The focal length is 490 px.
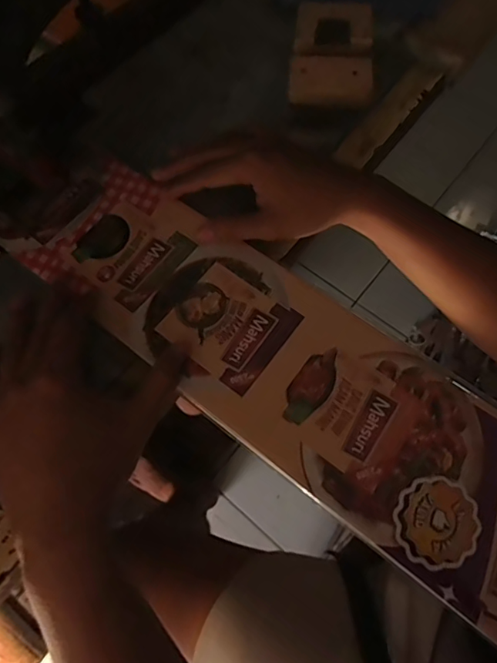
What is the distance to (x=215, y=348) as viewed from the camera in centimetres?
37.8

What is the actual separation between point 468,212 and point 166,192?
4.225 feet

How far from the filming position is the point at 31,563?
1.020 feet

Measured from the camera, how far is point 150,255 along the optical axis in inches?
16.21

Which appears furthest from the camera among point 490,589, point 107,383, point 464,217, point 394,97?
point 464,217

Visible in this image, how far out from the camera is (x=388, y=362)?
0.364 meters

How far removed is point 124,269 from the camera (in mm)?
409

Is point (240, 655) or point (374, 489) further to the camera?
point (240, 655)

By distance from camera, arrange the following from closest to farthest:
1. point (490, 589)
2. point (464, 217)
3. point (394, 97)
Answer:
1. point (490, 589)
2. point (394, 97)
3. point (464, 217)

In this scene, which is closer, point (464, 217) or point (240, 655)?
point (240, 655)

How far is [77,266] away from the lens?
16.25 inches

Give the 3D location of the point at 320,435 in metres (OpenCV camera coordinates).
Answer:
(0.052, 0.071, 0.352)

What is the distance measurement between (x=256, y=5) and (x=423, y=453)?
1.708 ft

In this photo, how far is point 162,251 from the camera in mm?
413

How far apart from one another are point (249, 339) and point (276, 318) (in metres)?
0.027

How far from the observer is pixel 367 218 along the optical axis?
1.261 ft

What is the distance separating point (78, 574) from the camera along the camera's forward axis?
0.319m

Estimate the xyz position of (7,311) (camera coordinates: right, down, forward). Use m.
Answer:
(-0.190, -0.019, 0.402)

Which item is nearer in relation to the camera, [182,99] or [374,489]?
[374,489]

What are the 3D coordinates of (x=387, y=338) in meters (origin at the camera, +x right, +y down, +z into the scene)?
(0.108, 0.004, 0.372)

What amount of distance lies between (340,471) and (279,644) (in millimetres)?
282

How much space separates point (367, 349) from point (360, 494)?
0.335 feet

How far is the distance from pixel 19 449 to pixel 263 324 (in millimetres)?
183
